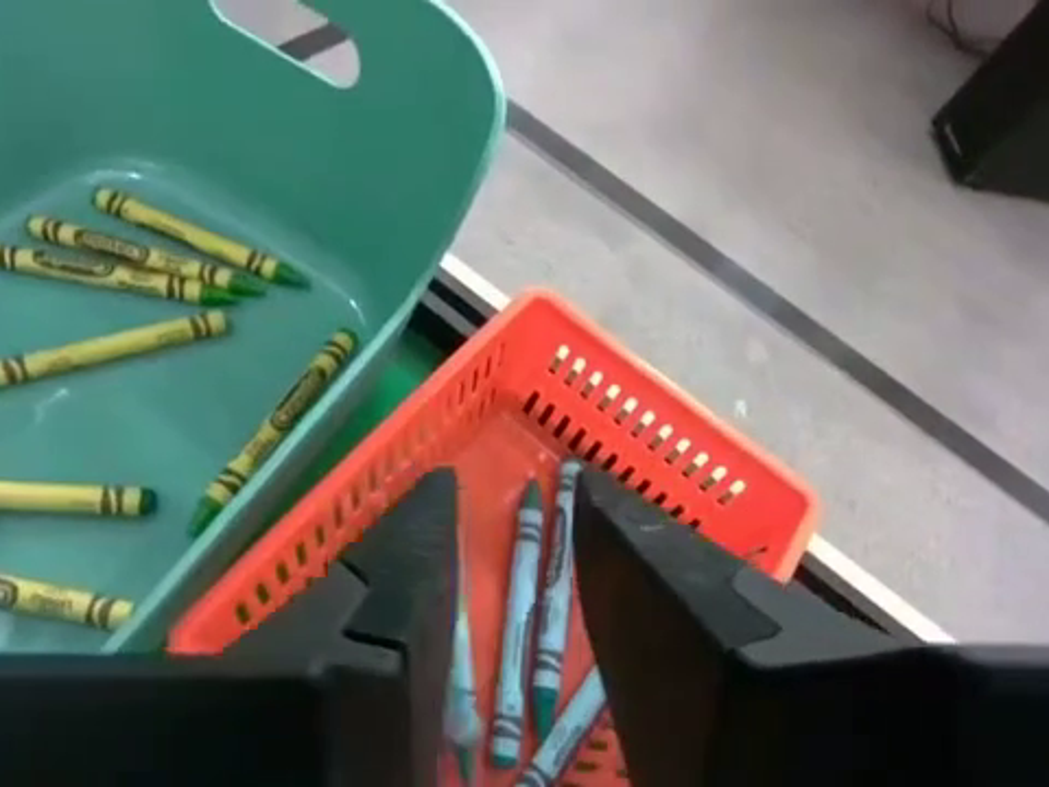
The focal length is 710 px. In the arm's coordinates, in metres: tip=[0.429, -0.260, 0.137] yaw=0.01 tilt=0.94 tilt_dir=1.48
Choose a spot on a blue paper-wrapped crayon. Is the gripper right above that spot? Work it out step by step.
Blue paper-wrapped crayon: pixel (523, 573)
Where the gripper would land: (437, 681)
Gap right in the image ≈ 0.027 m
Gap up in the image ≈ 0.033 m
Image right, in the arm's axes = (cos(yaw), sin(yaw)) = (cos(0.01), sin(0.01)) = (1.000, 0.010)
Image up, in the arm's axes = (-sin(yaw), cos(yaw)) = (-0.010, 1.000)
Move = gap right × image right + gap up × image up = 0.027 × (1.000, 0.010) + 0.033 × (-0.010, 1.000) = (0.027, 0.033) m
New position = tip + move = (0.429, -0.260) + (0.027, 0.033) = (0.456, -0.227) m
Length of the move = √(0.027² + 0.033²) = 0.043 m
Lined up (within 0.02 m)? 0.043 ≥ 0.02, so no
